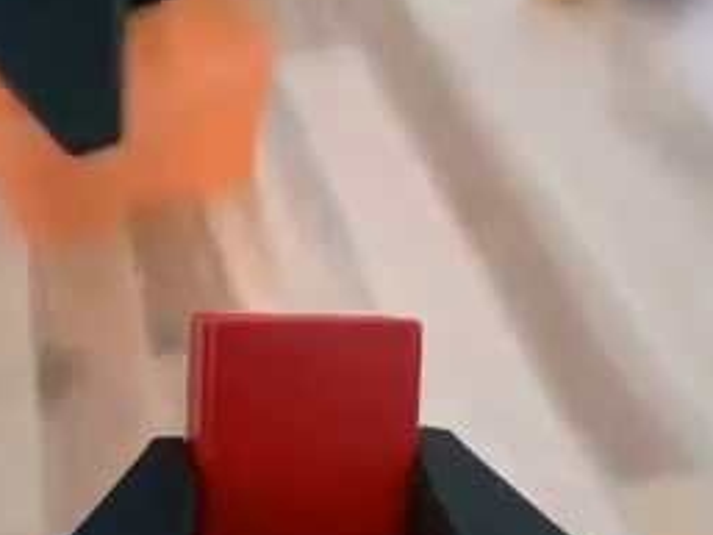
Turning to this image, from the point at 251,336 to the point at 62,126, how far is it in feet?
0.27

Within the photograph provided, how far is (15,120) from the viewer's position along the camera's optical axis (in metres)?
0.32

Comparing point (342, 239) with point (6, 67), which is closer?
point (6, 67)

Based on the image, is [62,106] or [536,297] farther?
[536,297]

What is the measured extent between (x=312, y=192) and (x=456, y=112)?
0.287 feet

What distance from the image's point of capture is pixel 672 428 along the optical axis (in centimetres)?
31.6

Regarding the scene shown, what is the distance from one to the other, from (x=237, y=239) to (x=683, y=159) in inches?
7.64

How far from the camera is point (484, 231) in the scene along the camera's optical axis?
38.2 cm

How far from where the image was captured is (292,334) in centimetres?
9.2

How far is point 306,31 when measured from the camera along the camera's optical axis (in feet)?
1.61

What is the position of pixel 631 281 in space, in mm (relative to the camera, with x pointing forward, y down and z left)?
(364, 6, -100)

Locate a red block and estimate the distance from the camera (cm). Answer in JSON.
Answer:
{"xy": [306, 489], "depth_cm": 9.2}

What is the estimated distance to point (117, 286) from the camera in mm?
350

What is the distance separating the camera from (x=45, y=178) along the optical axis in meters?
0.34

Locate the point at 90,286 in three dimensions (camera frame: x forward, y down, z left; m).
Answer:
(0.349, 0.007, 0.107)

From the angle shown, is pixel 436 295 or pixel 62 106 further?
pixel 436 295

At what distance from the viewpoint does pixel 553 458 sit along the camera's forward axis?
304 mm

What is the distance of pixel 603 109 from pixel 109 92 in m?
0.33
